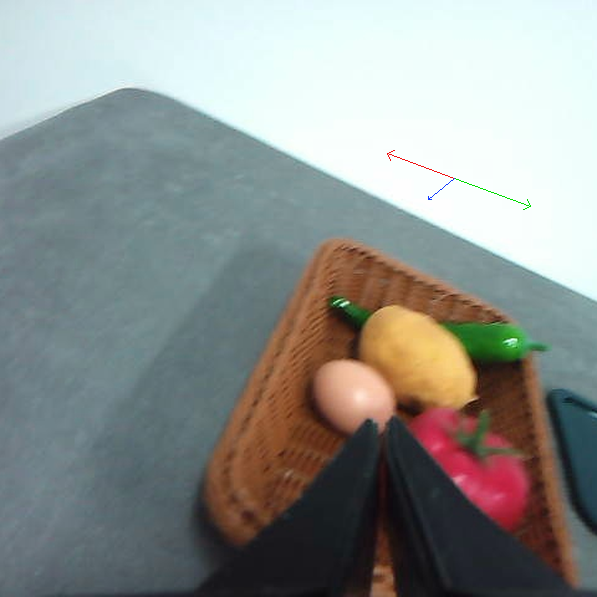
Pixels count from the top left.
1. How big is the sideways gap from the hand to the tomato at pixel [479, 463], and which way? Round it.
right: 5 centimeters
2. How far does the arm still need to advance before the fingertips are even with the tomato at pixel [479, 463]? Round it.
15 centimeters
